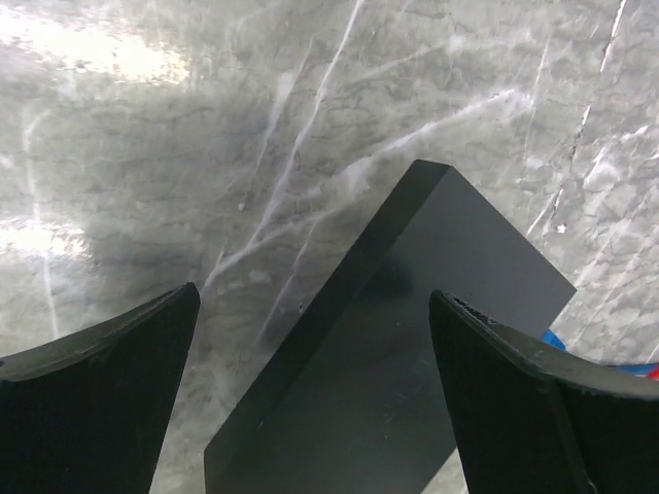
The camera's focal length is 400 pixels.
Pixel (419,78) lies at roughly 160 millimeters from the camera.
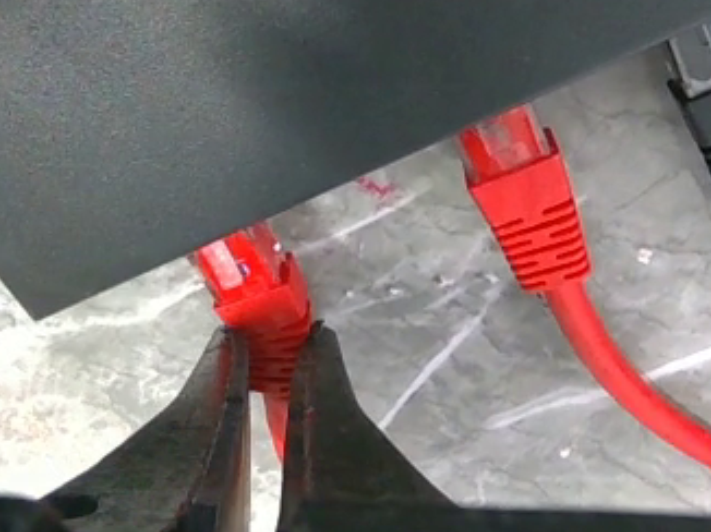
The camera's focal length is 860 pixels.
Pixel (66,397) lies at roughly 167 millimeters from the camera.
